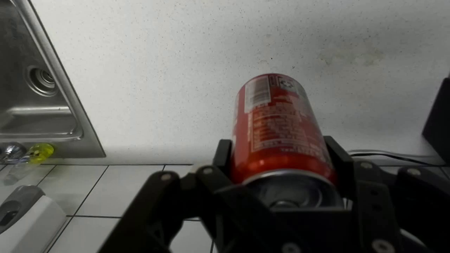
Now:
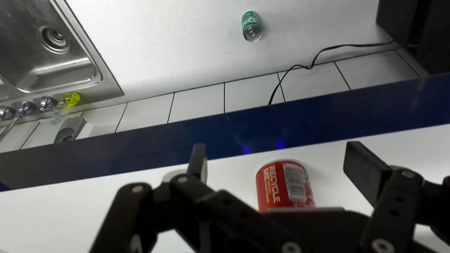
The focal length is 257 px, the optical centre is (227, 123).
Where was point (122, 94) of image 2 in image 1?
[103, 155]
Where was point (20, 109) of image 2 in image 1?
out of view
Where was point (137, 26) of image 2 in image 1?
[133, 89]
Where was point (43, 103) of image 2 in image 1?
[8, 150]
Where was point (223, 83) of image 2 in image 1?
hidden
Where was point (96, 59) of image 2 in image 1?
[79, 115]
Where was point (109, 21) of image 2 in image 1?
[101, 78]
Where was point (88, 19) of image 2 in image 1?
[77, 72]
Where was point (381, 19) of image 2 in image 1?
[429, 132]
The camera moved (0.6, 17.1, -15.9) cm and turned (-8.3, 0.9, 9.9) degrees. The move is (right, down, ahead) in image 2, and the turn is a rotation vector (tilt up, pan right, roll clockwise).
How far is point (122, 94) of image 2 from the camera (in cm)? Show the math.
Match in image 1: (103, 155)
Lens distortion: small
With the camera's turn undone = (103, 155) rotated by (8.3, -0.9, -9.9) degrees = (104, 139)
Shift in y = 139 − 94 = 45 px
Pixels from centre = 139 − 123 = 16 px
Depth = (focal length × move down − pixels from centre × move ahead) / shift = (257 × 17.1 − 16 × (-15.9)) / 45 = (4394.7 − (-254.4)) / 45 = 4649.1 / 45 = 103.3 cm
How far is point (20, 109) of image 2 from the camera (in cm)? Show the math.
Match in image 1: out of view, so can't triangulate
Estimated depth ≈ 103.4 cm
